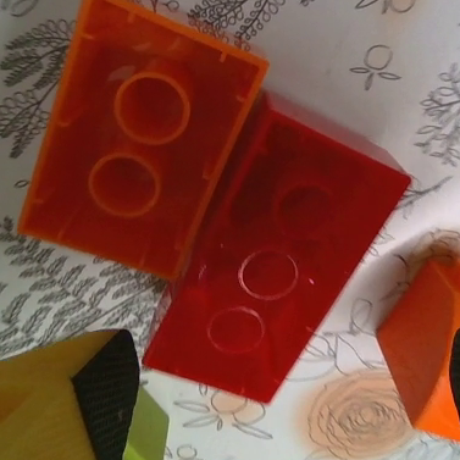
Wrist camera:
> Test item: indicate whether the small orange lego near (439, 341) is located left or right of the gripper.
Right, no doubt.
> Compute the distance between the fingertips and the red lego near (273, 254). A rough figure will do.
Distance is 2 centimeters.
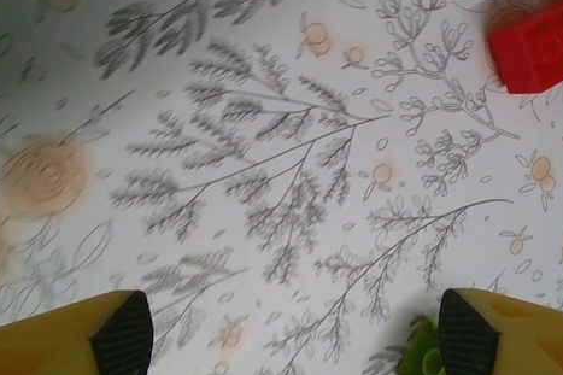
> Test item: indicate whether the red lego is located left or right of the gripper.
Right, no doubt.
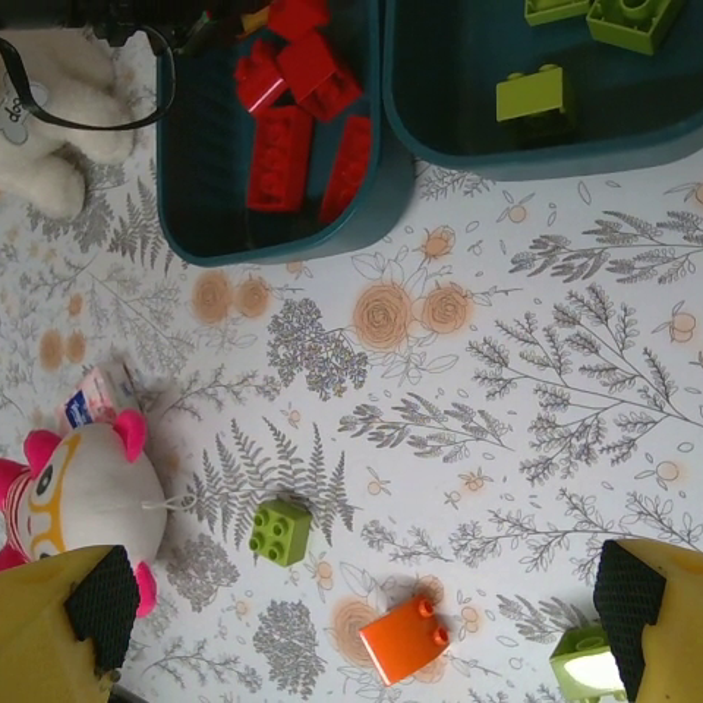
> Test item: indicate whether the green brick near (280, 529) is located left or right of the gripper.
Left, no doubt.
